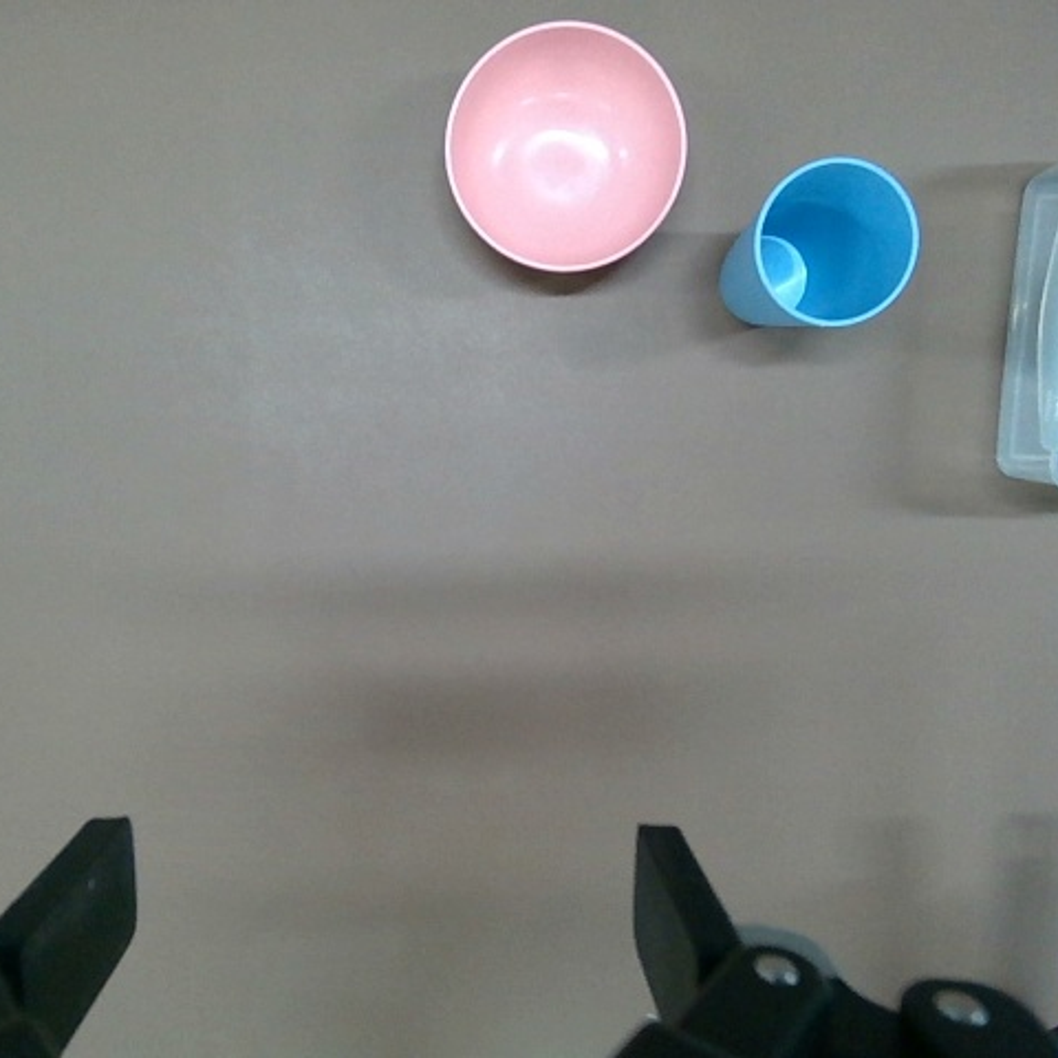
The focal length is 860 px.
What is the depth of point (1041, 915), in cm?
57.9
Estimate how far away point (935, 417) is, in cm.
54.4
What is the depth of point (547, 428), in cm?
54.6
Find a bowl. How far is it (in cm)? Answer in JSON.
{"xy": [567, 133], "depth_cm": 51.2}
